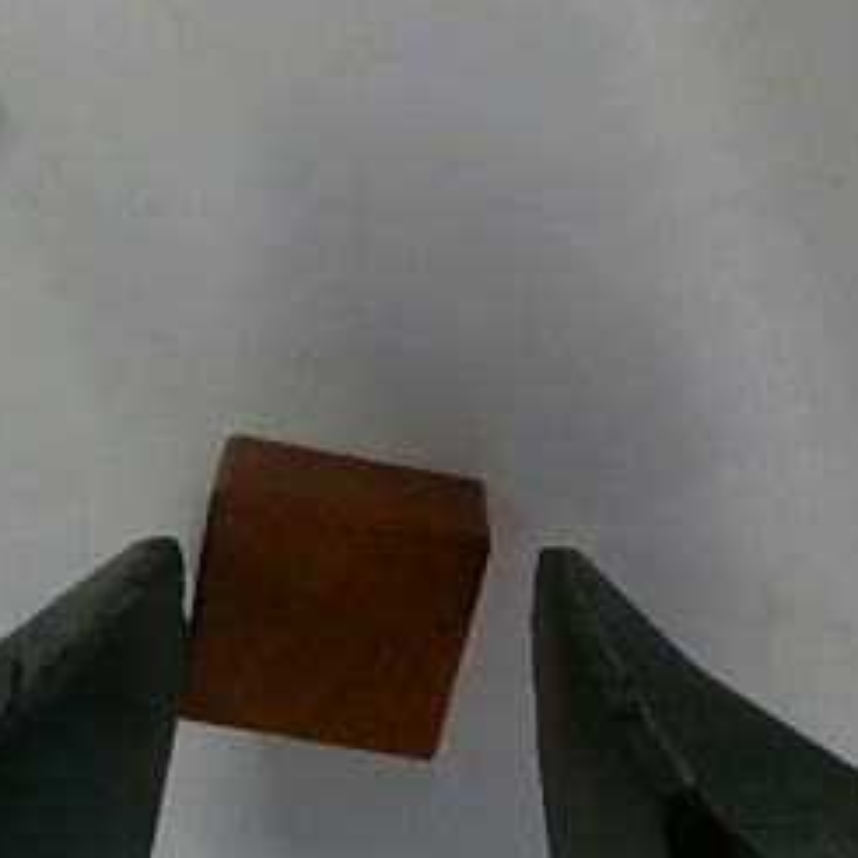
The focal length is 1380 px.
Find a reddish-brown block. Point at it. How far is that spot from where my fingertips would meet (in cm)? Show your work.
Where the fingertips would meet: pixel (353, 577), depth ~ 14.9 cm
Reddish-brown block: pixel (341, 579), depth ~ 14.0 cm
Ahead = object depth - fingertip depth = 14.0 - 14.9 = -0.9 cm
Right of the fingertips ~ -0.1 cm
Down from the fingertips ~ -0.1 cm
Straight-line distance = sqrt(ahead**2 + right**2 + down**2) = sqrt((-0.9)**2 + (-0.1)**2 + (-0.1)**2) = 0.9 cm
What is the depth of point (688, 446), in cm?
15.4
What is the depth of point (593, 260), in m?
0.146
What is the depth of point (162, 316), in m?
0.149
